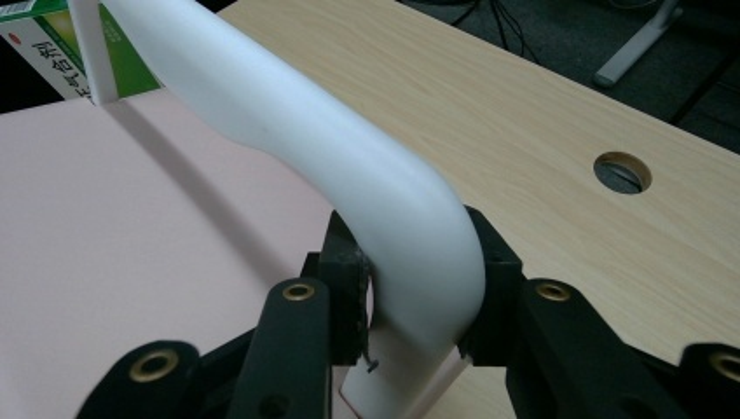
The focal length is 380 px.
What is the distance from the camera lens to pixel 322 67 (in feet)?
1.51

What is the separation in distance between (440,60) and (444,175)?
6.69 inches

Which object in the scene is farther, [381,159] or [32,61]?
[32,61]

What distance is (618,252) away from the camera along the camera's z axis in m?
0.31

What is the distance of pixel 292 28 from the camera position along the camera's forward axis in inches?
20.10

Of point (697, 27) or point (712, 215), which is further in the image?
point (697, 27)

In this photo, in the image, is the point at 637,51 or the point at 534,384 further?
the point at 637,51

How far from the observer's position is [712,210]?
324 millimetres

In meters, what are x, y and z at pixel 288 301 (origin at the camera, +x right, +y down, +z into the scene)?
(-0.015, 0.017, 0.069)

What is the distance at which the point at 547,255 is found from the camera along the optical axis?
0.32m

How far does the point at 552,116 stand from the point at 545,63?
1111 mm

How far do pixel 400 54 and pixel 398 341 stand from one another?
43.8cm

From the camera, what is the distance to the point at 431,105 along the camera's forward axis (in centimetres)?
41.3

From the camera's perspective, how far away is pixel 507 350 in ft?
0.26

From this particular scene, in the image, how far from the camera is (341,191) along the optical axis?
0.08 meters

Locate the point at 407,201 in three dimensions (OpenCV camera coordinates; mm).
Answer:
(7, -1, 74)

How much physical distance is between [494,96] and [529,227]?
0.533 feet

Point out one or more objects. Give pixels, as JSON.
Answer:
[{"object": "lid", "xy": [112, 217]}, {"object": "handle", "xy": [288, 131]}]
